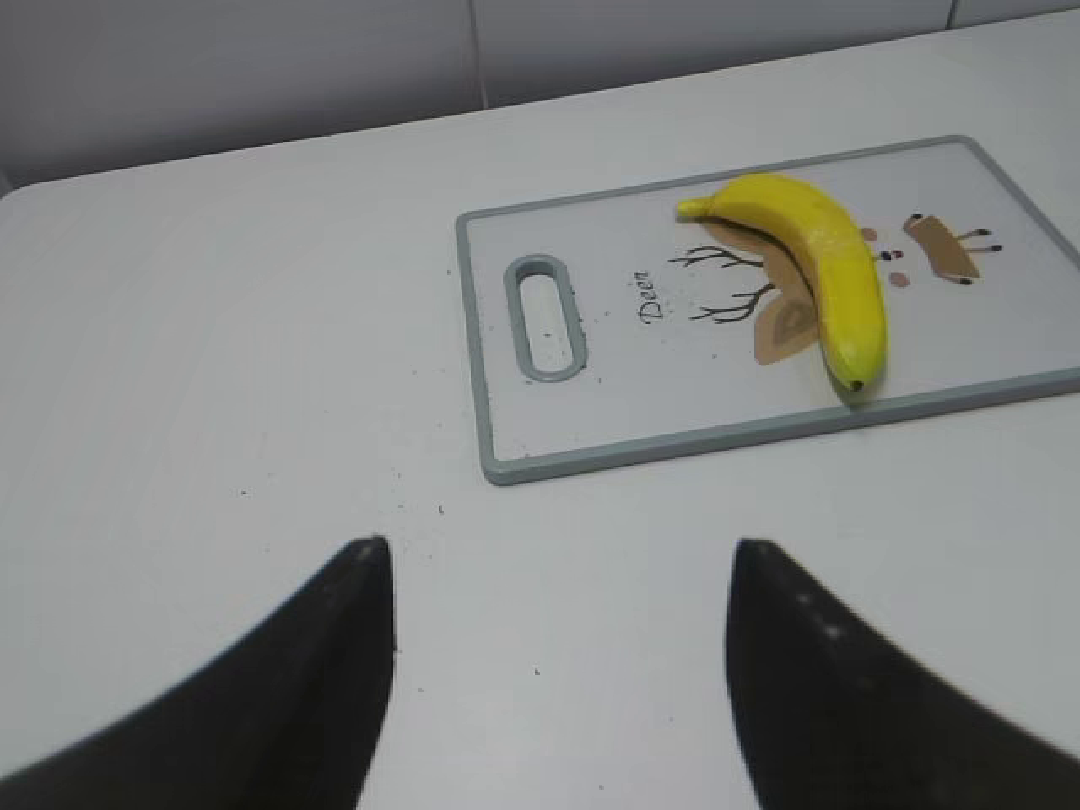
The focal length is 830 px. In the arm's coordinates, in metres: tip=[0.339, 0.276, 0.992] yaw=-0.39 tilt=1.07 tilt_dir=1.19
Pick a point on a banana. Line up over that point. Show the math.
Banana: pixel (788, 210)
Spot straight below the gripper: below the image
Gap right in the image ≈ 0.138 m
Gap up in the image ≈ 0.350 m
Image right, in the arm's axes = (cos(yaw), sin(yaw)) = (cos(-0.39), sin(-0.39)) = (0.925, -0.380)
Image up, in the arm's axes = (-sin(yaw), cos(yaw)) = (0.380, 0.925)
Move = gap right * image right + gap up * image up = 0.138 * (0.925, -0.380) + 0.350 * (0.380, 0.925) = (0.261, 0.271) m
Goal = tip + move = (0.339, 0.276) + (0.261, 0.271) = (0.600, 0.547) m
Length of the move = sqrt(0.261^2 + 0.271^2) = 0.376 m
Lined up already (within 0.02 m)? 0.376 >= 0.02, so no
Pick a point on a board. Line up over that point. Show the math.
Board: pixel (635, 336)
Spot straight below the gripper: below the image
Gap right in the image ≈ 0.045 m
Gap up in the image ≈ 0.281 m
Image right, in the arm's axes = (cos(yaw), sin(yaw)) = (cos(-0.39), sin(-0.39)) = (0.925, -0.380)
Image up, in the arm's axes = (-sin(yaw), cos(yaw)) = (0.380, 0.925)
Move = gap right * image right + gap up * image up = 0.045 * (0.925, -0.380) + 0.281 * (0.380, 0.925) = (0.148, 0.243) m
Goal = tip + move = (0.339, 0.276) + (0.148, 0.243) = (0.487, 0.519) m
Length of the move = sqrt(0.148^2 + 0.243^2) = 0.285 m
Lined up already (within 0.02 m)? 0.285 >= 0.02, so no
